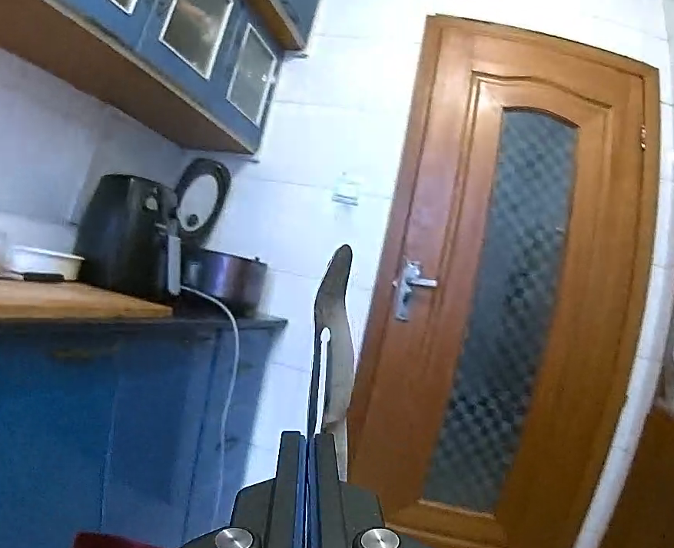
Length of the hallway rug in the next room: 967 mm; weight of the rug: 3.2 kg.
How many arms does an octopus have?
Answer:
An octopus has eight arms.
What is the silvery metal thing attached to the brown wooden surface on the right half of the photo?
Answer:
A door handle
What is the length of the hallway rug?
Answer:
967 mm
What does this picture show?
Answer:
A tilted view of a kitchen with cabinets, countertop appliances and a closed door with a patterned panel, with a dark gripper at the bottom edge.
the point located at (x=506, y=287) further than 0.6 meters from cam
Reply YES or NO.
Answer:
YES.
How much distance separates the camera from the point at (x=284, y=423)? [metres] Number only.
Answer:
1.49
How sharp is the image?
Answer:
Somewhat soft and grainy
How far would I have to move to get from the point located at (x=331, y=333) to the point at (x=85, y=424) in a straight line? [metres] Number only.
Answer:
0.74
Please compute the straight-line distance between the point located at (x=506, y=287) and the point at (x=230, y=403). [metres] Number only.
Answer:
0.88
